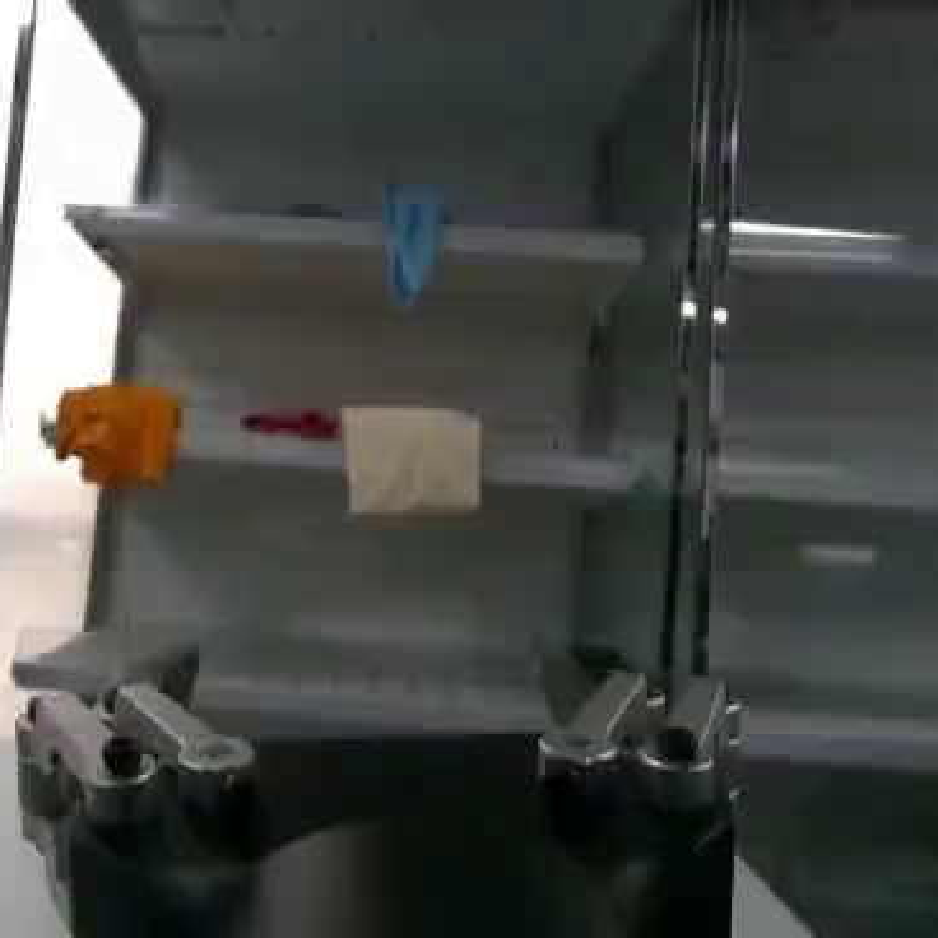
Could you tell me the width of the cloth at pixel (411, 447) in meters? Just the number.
0.19
